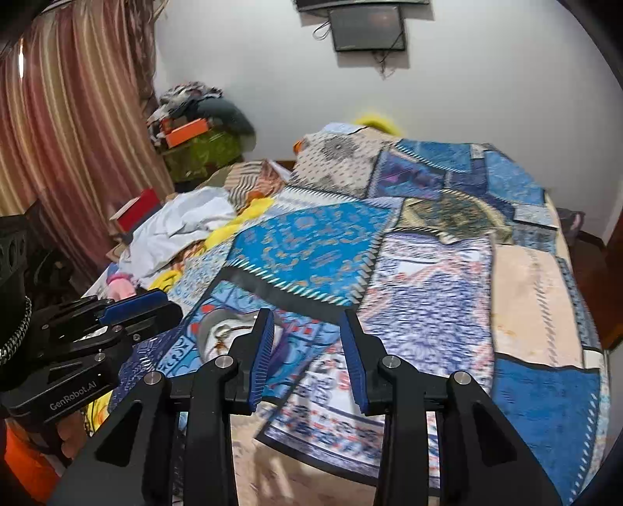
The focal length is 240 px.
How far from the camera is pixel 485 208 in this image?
1.289 ft

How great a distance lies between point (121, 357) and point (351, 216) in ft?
1.33

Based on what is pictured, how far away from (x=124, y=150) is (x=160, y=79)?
2.651 feet

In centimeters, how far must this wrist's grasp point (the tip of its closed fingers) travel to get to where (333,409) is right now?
9.5

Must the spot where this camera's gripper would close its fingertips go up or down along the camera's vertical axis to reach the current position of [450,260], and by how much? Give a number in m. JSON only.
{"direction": "up", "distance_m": 0.033}

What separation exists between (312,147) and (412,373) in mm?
673

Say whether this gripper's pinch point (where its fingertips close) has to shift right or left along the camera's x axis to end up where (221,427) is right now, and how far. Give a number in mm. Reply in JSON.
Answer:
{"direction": "left", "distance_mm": 23}

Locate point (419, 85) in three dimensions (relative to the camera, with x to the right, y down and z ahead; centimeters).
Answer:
(64.5, -95.6, 96.4)

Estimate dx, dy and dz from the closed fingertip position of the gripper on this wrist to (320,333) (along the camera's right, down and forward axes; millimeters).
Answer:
(18, 48, 131)

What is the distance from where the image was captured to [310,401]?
172 millimetres

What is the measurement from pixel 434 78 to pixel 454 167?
814mm

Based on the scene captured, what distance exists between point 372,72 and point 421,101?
323mm

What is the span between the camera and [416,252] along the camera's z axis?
0.31m

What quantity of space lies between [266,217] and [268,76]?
130.0 centimetres

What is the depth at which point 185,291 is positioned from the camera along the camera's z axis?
1.259ft

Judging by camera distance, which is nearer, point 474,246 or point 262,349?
point 262,349

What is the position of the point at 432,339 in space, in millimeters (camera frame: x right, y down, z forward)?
(116, 74, 184)

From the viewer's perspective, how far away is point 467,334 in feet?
0.61

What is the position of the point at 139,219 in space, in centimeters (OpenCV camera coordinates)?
(-82.8, -19.3, 100.0)

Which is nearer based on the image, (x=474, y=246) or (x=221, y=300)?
(x=474, y=246)

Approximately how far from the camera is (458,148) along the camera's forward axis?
2.048 feet

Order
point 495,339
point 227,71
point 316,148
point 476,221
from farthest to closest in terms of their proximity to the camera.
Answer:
point 227,71, point 316,148, point 476,221, point 495,339

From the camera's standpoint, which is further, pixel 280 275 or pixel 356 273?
pixel 280 275

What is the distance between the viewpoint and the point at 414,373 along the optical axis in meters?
0.07

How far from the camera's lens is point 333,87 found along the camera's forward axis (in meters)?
1.18

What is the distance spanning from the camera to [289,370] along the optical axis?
0.23 meters

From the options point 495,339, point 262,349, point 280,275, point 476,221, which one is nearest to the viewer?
point 262,349
